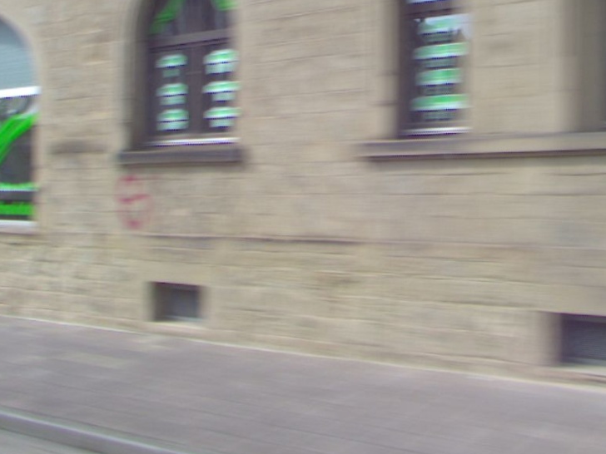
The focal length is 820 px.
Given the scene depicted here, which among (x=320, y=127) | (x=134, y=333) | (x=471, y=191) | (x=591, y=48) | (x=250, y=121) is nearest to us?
(x=591, y=48)

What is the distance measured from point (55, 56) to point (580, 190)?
6.34 metres

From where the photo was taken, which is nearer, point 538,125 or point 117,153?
point 538,125

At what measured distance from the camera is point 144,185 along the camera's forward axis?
880 cm

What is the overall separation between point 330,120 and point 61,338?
3635 mm

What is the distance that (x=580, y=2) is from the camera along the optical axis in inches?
238

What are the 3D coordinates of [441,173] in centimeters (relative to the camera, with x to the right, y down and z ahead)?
(115, -43, 665)

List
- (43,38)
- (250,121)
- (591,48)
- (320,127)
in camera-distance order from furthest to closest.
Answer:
1. (43,38)
2. (250,121)
3. (320,127)
4. (591,48)

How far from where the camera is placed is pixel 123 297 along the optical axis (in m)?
9.00

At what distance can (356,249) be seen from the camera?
7.16 m

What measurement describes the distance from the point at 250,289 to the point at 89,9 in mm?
3734

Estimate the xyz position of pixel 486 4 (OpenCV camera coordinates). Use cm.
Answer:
(147, -171, 636)

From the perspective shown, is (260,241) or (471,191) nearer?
(471,191)

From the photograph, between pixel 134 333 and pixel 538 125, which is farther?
pixel 134 333

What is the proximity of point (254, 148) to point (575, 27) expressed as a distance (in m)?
3.21

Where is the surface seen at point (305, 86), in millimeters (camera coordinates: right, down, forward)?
(32, -1246, 7459)

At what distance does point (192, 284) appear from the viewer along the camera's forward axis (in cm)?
833

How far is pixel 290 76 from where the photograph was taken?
759 centimetres

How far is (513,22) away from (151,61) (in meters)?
4.33

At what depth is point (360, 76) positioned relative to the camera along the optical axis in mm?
7099

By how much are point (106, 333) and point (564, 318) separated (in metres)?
4.88

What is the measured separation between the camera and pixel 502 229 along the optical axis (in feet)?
20.8

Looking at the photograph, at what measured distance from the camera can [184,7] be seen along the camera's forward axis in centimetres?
1066
